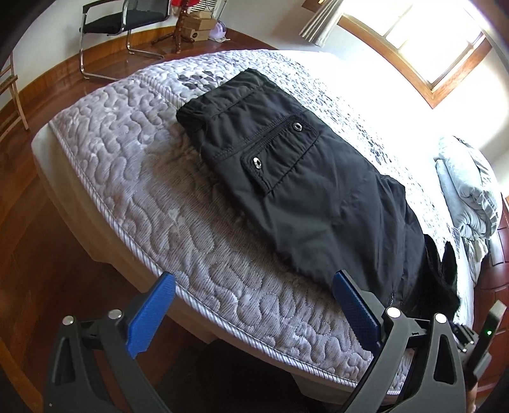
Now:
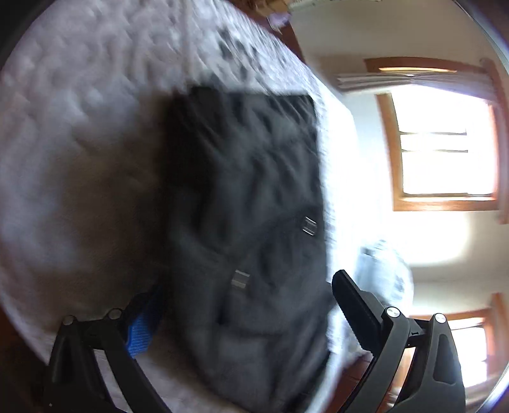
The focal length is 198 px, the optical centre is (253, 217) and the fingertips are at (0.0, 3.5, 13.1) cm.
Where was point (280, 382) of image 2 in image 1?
[375, 267]
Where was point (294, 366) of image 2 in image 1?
[384, 242]
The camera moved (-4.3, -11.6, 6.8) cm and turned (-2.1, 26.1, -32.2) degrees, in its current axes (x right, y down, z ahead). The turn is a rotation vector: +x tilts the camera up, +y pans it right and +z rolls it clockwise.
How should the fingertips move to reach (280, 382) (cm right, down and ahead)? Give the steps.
Same point in image 1: (375, 267)
Lens distortion: too large to triangulate
Depth by eye ≈ 18.7 cm
Right of the camera ≈ 3.5 cm
Down from the camera ≈ 21.2 cm
From the fingertips = (right, down, depth) − fingertips = (3.5, 21.2, 18.7) − (0.0, 3.5, 13.1) = (3.5, 17.7, 5.6) cm
Is that point where the fingertips would close? no
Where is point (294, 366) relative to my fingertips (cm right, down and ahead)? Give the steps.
Same point in image 1: (384, 242)
Lens distortion: too large to triangulate
Depth by eye ≈ 21.1 cm
Right of the camera ≈ 5.7 cm
Down from the camera ≈ 20.6 cm
From the fingertips = (right, down, depth) − fingertips = (5.7, 20.6, 21.1) − (0.0, 3.5, 13.1) = (5.7, 17.1, 8.0) cm
Is that point where the fingertips would close? no
